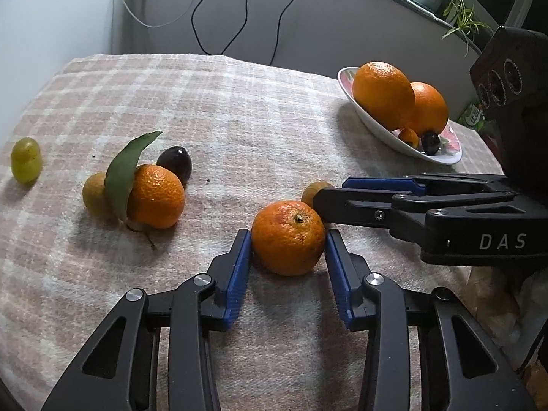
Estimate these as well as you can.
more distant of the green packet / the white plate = the green packet
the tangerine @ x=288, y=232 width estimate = 0.036 m
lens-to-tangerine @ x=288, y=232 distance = 0.104 m
